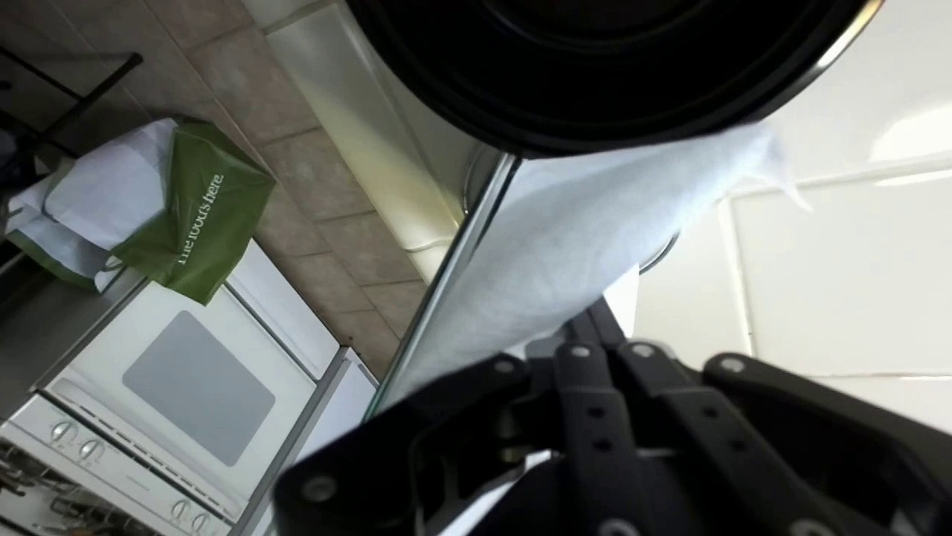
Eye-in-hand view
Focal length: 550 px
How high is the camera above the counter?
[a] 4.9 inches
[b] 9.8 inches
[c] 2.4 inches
b

